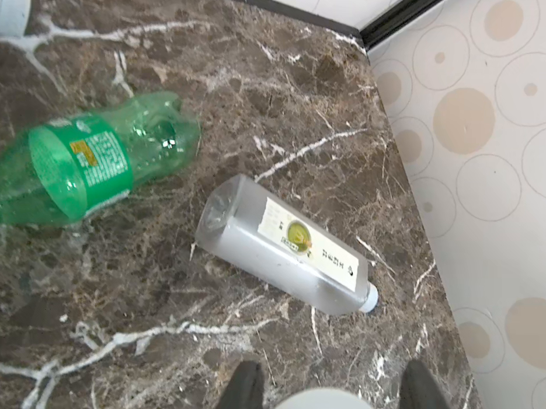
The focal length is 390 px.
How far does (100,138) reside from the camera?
26.5 centimetres

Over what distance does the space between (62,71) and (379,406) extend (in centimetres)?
43.6

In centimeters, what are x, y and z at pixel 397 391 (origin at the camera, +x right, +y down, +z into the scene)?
(15.1, 20.6, 47.2)

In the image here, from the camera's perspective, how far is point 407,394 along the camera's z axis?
86 millimetres

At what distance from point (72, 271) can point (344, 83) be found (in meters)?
0.43

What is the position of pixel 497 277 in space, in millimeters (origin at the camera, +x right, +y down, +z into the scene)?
(369, 112, 608)

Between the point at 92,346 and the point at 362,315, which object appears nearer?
the point at 92,346

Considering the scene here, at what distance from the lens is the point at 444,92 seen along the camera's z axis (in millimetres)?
628

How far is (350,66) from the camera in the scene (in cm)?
60.2

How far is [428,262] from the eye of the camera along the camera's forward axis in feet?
1.94

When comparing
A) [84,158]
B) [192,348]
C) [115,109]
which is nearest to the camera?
[84,158]

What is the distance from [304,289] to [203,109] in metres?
0.19

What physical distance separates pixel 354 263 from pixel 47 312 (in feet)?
0.82

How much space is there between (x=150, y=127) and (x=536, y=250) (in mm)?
571

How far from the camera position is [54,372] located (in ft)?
0.91

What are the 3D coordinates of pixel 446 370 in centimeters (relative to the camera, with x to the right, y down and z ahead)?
(24.7, 21.7, 54.7)

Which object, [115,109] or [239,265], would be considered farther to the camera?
[239,265]

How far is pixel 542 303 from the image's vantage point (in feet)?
1.85

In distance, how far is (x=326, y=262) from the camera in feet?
1.21

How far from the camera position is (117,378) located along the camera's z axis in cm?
29.8

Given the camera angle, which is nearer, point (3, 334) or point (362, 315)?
point (3, 334)

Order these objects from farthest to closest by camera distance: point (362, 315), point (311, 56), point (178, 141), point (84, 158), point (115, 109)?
point (311, 56) → point (362, 315) → point (178, 141) → point (115, 109) → point (84, 158)

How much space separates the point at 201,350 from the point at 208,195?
12.4 cm
